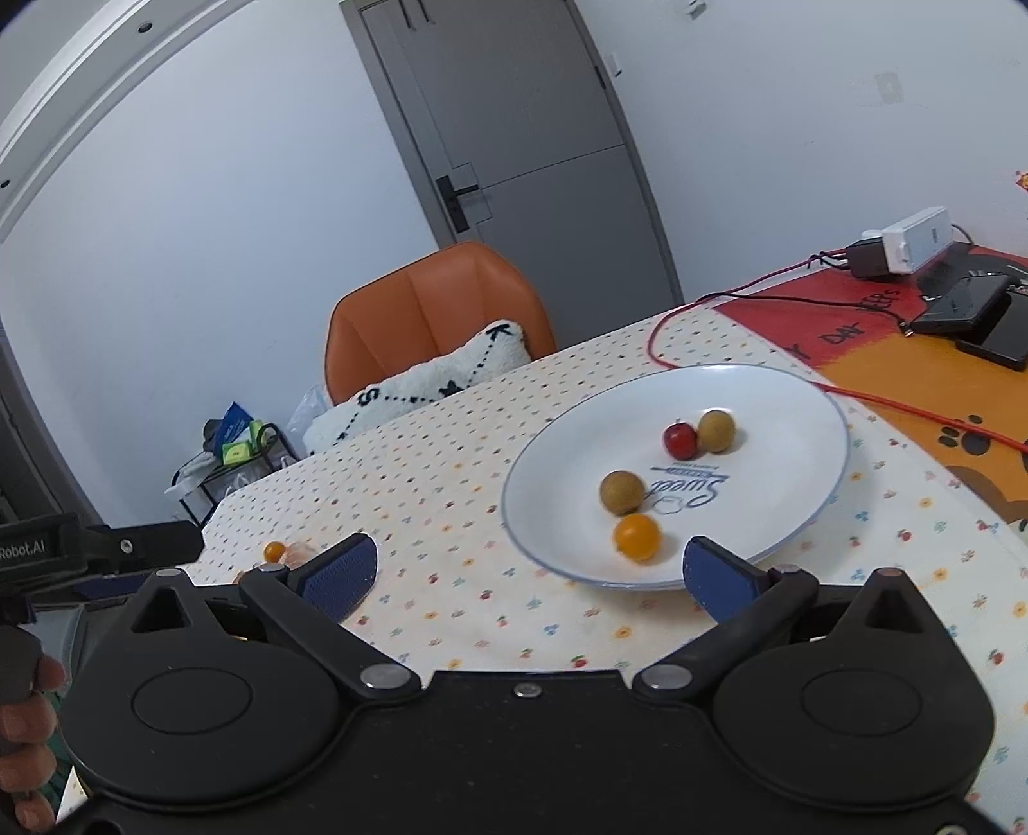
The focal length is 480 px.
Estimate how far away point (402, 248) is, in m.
1.766
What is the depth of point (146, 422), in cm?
188.3
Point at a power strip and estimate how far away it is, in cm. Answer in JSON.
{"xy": [919, 238], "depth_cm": 38.0}
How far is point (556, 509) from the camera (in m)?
0.295
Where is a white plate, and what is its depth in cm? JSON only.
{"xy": [804, 412], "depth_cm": 25.8}
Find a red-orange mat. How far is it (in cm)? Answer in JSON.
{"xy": [900, 360], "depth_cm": 30.7}
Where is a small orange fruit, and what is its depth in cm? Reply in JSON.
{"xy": [637, 537], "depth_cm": 24.1}
